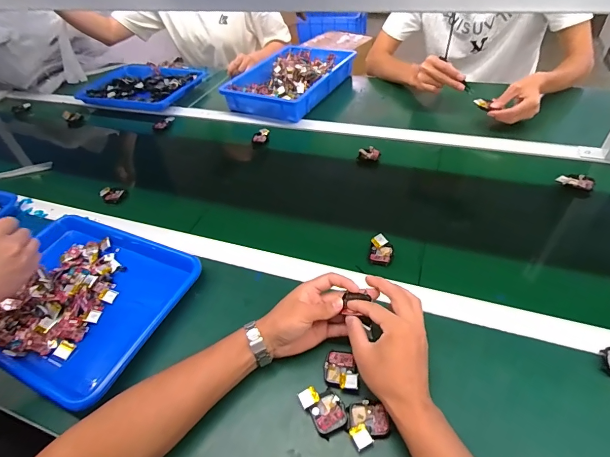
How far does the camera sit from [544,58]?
1060 millimetres

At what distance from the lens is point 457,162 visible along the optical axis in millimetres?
1184

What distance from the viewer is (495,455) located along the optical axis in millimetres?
395

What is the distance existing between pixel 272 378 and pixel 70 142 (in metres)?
1.143

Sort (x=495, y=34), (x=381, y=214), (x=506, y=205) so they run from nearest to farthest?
(x=495, y=34) < (x=506, y=205) < (x=381, y=214)

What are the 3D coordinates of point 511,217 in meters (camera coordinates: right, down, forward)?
(0.641, -0.035, 1.136)

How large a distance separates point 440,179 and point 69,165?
4.164 ft

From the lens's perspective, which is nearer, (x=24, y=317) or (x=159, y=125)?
(x=24, y=317)

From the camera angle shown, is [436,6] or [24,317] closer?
[436,6]

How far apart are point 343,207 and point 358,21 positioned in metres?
1.823

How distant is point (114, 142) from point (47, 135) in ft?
0.852

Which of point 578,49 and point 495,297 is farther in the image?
point 578,49

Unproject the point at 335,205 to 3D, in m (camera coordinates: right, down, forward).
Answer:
(0.117, -0.088, 1.394)

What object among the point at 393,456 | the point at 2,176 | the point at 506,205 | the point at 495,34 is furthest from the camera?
the point at 506,205

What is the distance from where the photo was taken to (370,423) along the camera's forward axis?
407mm

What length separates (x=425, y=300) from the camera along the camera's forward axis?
521 millimetres

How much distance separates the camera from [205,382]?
41.5 centimetres

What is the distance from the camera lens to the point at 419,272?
1.830 feet

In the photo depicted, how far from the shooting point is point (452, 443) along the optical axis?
338 mm

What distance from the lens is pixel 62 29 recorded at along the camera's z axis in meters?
1.099

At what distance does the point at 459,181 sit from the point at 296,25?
6.166ft

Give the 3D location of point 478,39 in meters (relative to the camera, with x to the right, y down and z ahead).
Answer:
(0.459, -0.500, 0.965)

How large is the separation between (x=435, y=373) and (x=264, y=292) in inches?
10.17
